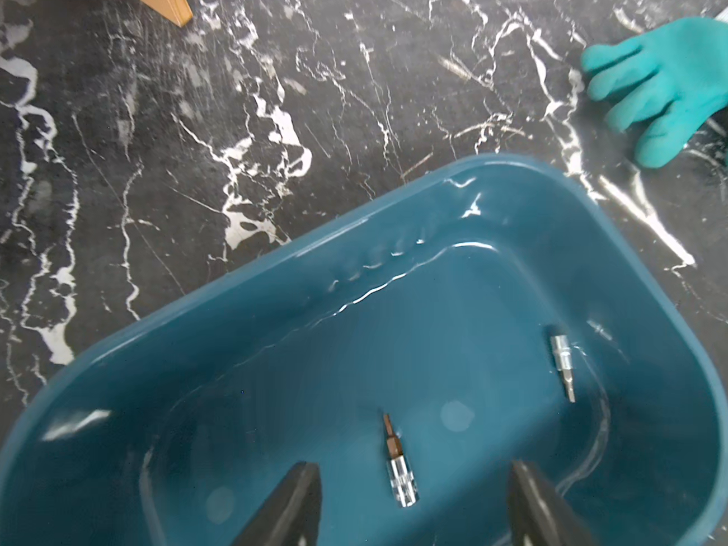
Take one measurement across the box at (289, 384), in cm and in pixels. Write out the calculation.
Actual size ≈ 24.8 cm
Edges: (49, 384), (722, 384)
Size in the image = 722 - 49 = 673 px
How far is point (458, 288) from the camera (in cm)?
21.7
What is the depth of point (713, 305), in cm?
24.2
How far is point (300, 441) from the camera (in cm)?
18.3
